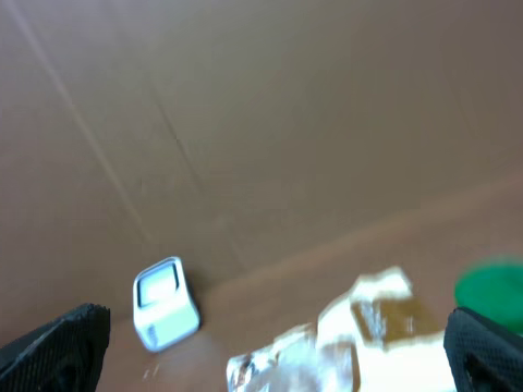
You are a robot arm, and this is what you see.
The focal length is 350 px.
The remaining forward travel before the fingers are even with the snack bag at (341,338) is 159 mm.
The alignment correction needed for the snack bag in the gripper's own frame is 55 mm to the right and 173 mm down.
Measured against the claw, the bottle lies right.
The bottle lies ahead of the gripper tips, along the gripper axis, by 119 mm.
